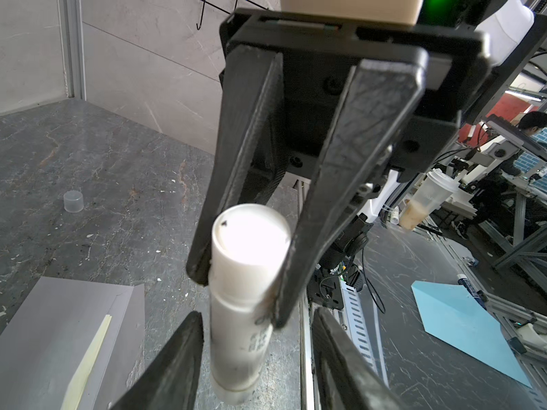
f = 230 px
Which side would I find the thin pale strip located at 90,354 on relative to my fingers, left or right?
left
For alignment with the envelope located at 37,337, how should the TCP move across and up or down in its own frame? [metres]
0.242 metres left, then 0.158 metres down
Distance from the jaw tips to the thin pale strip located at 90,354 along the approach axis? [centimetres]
9.6 centimetres
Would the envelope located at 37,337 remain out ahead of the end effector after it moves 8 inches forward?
no
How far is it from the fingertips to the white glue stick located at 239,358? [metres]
0.014 metres
